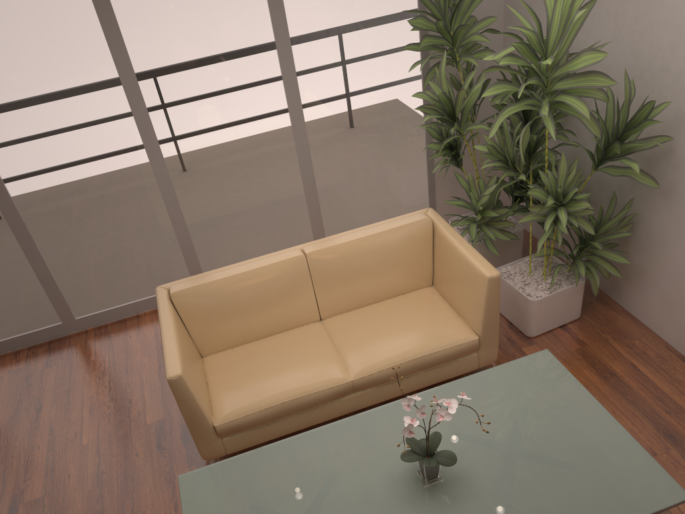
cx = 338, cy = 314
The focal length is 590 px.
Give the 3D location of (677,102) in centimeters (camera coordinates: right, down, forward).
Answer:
(173, -108, 301)

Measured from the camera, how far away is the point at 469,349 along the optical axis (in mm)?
3323

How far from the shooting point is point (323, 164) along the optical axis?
14.6 feet

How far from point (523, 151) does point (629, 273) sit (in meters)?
1.19

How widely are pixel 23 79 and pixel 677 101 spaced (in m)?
3.68

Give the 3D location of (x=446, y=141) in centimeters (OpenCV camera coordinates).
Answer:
(68, -109, 371)

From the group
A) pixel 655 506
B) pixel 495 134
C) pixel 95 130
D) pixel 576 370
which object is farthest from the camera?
pixel 95 130

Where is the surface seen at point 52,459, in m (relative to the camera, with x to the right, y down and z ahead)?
(-1.73, 0.88, 3.58)

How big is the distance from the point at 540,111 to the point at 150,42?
94.4 inches

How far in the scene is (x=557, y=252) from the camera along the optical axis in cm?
373

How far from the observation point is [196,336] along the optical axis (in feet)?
11.3

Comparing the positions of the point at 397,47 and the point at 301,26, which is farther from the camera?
the point at 397,47

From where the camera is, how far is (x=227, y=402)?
3.16 metres

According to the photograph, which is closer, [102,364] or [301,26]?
[301,26]

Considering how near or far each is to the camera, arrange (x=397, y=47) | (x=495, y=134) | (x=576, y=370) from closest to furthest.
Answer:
(x=495, y=134)
(x=576, y=370)
(x=397, y=47)

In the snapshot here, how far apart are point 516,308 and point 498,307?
68 cm

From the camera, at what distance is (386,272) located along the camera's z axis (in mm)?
3590

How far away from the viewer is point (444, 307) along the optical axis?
11.6 ft

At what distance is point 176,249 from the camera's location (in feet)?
14.7

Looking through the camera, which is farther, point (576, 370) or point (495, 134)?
point (576, 370)

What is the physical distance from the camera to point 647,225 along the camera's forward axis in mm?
3482

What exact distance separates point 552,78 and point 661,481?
73.7 inches

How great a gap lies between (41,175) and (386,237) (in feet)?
7.59
